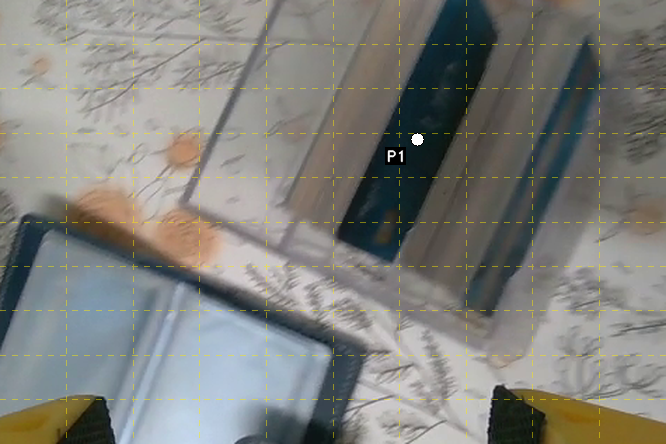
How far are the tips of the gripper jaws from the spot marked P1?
3.8 inches
